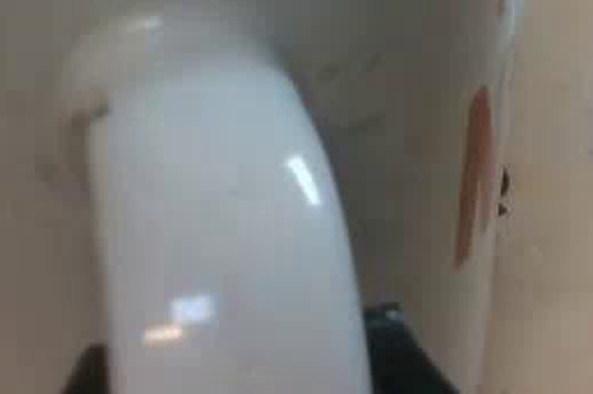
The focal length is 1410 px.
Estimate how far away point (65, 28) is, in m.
0.11
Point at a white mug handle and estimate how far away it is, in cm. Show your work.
Pixel: (238, 372)
Opposite edges: (109, 351), (358, 314)
Size in pixels = √((358 - 109)² + (351 - 314)²) = 252 px
Real size ≈ 1.6 cm
Depth = focal length × real size / size in pixels = 1410 × 1.6 / 252 = 9.0 cm
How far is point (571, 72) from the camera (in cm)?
23.7
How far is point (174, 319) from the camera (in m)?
0.09
